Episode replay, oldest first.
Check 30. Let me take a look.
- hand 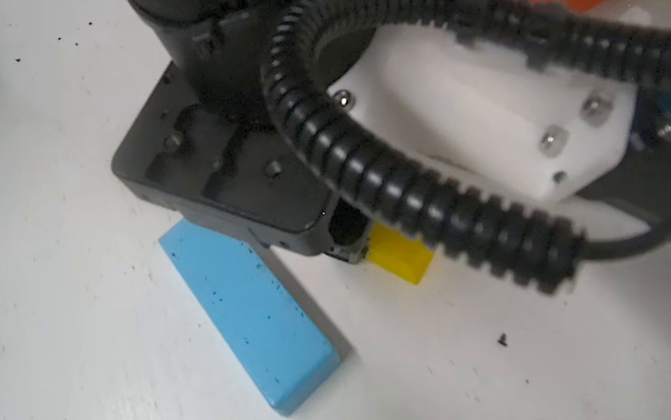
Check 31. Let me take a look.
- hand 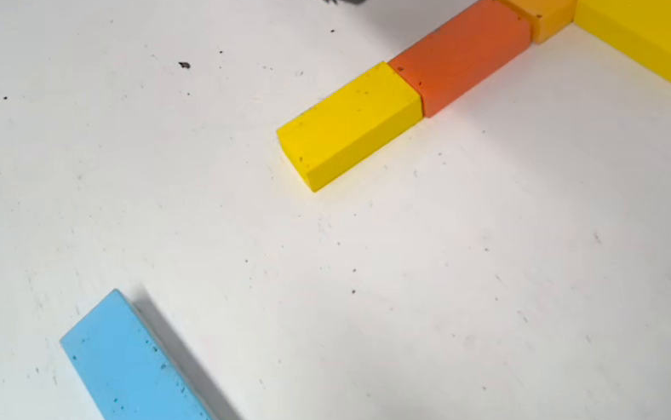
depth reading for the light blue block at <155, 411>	20.2 cm
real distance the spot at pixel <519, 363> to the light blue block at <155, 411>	12.5 cm
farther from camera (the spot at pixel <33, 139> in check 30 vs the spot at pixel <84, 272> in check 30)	the spot at pixel <33, 139> in check 30
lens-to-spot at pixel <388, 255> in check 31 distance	23.2 cm
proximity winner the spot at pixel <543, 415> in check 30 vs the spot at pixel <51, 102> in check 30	the spot at pixel <543, 415> in check 30
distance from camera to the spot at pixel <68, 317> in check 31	24.5 cm
